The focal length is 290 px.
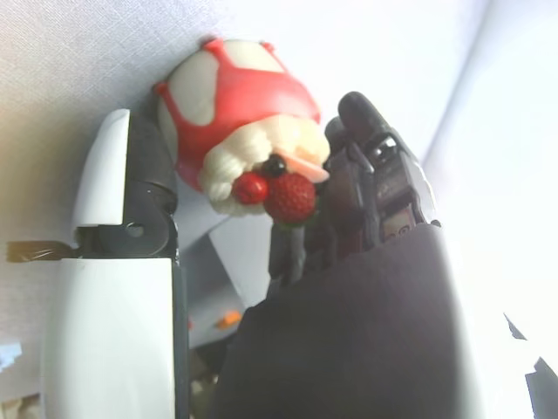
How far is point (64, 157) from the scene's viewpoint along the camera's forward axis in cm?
11.6

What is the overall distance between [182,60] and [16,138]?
6.5cm

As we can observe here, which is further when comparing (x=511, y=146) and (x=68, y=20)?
(x=511, y=146)

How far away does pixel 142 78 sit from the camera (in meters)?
0.106

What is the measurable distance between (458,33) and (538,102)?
93 mm

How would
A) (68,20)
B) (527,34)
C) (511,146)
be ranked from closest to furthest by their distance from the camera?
1. (68,20)
2. (527,34)
3. (511,146)

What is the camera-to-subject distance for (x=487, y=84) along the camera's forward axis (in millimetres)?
249

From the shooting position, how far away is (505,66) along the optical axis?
0.227 metres

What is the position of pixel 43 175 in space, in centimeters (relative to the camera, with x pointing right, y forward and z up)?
(-10.5, 11.6, 2.0)

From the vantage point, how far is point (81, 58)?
0.297 feet

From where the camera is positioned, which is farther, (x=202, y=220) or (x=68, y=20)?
(x=202, y=220)

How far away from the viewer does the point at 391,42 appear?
172 millimetres

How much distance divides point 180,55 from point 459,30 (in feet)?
0.652

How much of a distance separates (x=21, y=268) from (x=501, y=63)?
35.9 cm

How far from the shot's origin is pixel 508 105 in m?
0.249

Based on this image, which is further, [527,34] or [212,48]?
[527,34]

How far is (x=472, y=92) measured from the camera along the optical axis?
0.869 ft

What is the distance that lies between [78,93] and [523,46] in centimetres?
28.1

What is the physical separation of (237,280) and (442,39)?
0.741 feet

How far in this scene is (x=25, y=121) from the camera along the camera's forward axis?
0.317ft

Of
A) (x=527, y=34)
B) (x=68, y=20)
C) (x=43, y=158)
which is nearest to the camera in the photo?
(x=68, y=20)

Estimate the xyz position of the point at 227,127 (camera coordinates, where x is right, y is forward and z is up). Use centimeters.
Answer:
(-2.4, 9.9, 3.3)

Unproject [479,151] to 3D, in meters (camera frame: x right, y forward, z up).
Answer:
(0.198, 0.313, 0.078)
